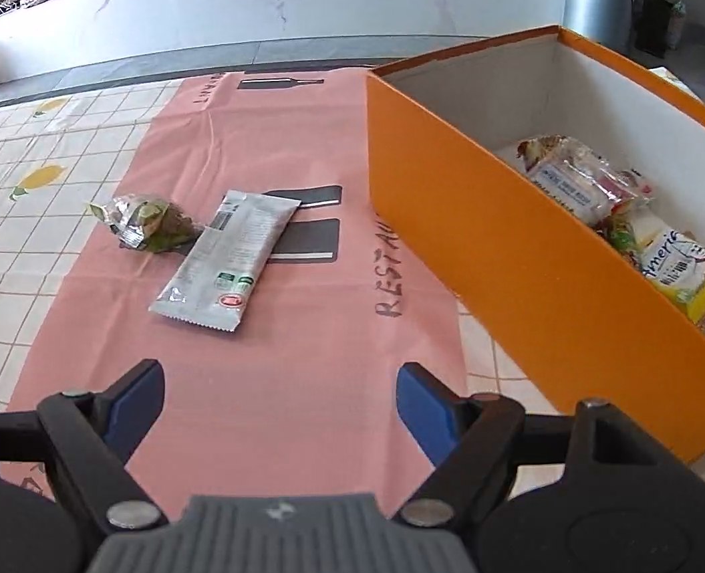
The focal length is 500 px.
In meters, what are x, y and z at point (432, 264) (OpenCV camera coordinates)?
(0.055, -0.015, 0.342)

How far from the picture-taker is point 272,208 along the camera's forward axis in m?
0.38

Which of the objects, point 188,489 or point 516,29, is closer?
point 188,489

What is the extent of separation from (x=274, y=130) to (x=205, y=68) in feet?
4.07

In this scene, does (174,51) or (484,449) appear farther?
(174,51)

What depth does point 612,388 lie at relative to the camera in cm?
22.4

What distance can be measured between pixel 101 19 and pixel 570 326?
1.90m

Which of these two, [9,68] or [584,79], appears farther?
[9,68]

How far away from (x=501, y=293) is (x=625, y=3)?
5.062ft

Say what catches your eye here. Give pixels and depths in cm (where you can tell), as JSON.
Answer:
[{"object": "small greenish clear packet", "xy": [150, 221]}, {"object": "silver-white snack packet", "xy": [226, 259], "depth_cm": 34.3}]

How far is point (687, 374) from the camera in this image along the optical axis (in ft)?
0.58

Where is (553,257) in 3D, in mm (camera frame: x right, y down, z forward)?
(97, -13, 229)

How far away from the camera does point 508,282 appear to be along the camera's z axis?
27.1cm

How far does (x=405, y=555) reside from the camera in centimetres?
5.1

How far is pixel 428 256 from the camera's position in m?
0.34

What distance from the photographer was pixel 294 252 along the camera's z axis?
0.36 meters

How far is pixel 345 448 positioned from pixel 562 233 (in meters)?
0.16

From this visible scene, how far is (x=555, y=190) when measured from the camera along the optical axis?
0.30m
